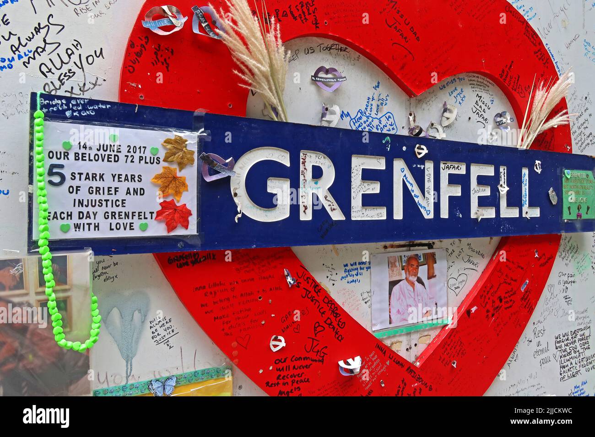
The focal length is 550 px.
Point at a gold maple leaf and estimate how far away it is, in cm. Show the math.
Pixel: (170, 182)
Endpoints: (158, 173), (186, 191)
Size in pixels = √((186 − 158)² + (191 − 173)²) = 33 px
True size ≈ 6.1 cm
Depth = focal length × true size ÷ size in pixels = 550 × 6.1 ÷ 33 = 101.7 cm
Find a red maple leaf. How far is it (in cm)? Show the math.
Pixel: (173, 215)
Endpoints: (157, 211), (187, 219)
Size in pixels = √((187 − 157)² + (219 − 211)²) = 31 px
True size ≈ 5.7 cm
Depth = focal length × true size ÷ size in pixels = 550 × 5.7 ÷ 31 = 101.1 cm
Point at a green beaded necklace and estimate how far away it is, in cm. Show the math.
Pixel: (47, 253)
Endpoints: (39, 93), (74, 349)
Size in pixels = √((74 − 39)² + (349 − 93)²) = 258 px
True size ≈ 41.9 cm
Depth = focal length × true size ÷ size in pixels = 550 × 41.9 ÷ 258 = 89.3 cm
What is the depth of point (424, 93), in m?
1.413
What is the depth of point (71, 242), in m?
0.919
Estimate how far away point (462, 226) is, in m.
1.383
